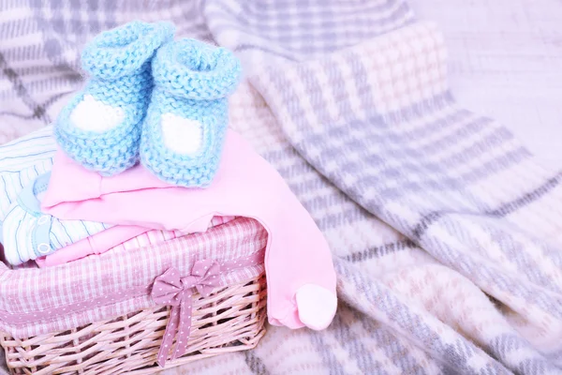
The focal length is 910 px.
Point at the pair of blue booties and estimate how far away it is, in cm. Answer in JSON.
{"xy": [150, 104], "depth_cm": 57.6}
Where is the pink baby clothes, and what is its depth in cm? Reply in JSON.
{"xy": [194, 206], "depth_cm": 57.4}
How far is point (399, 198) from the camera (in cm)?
74.2
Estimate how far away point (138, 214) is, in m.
0.572
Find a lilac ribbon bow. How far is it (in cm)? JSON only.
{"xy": [182, 302], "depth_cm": 59.1}
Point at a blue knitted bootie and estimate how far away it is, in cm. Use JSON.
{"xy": [112, 98], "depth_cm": 57.3}
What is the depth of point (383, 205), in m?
0.735
